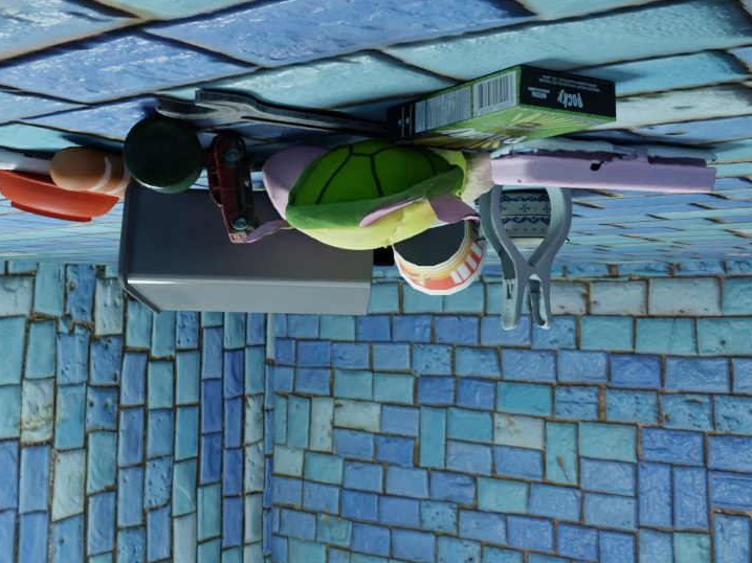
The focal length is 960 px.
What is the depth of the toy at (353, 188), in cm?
74.6
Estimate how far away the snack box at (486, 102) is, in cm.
64.9
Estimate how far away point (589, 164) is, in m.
0.825
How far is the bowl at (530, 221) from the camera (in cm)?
118.4
